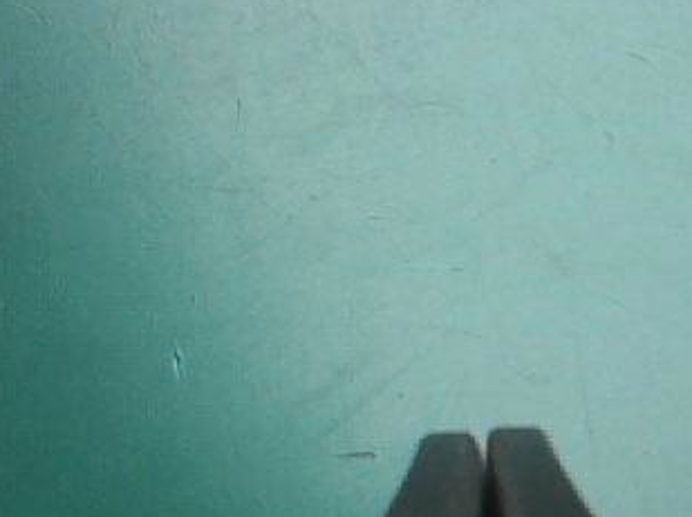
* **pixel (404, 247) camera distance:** 0.29 metres
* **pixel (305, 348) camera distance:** 0.29 metres
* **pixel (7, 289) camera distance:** 0.29 metres
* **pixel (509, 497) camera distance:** 0.10 metres
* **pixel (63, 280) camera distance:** 0.29 metres
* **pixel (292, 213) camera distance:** 0.30 metres
